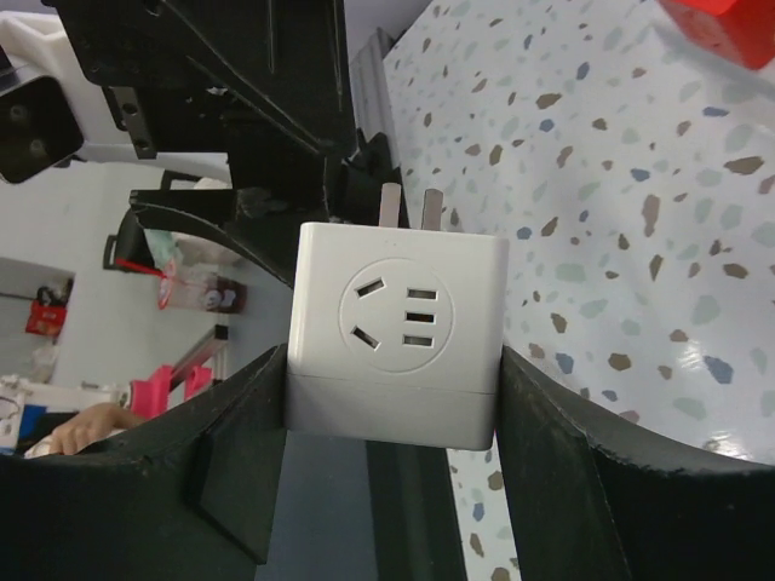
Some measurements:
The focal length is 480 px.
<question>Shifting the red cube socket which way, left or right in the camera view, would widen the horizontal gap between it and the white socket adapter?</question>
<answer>right</answer>
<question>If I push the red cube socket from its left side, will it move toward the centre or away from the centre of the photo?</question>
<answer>away from the centre</answer>
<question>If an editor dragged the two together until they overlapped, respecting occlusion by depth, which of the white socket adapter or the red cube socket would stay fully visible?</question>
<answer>the white socket adapter</answer>
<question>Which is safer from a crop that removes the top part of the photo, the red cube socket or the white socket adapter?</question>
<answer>the white socket adapter</answer>
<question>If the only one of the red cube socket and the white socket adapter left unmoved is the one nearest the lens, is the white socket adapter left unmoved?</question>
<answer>yes</answer>
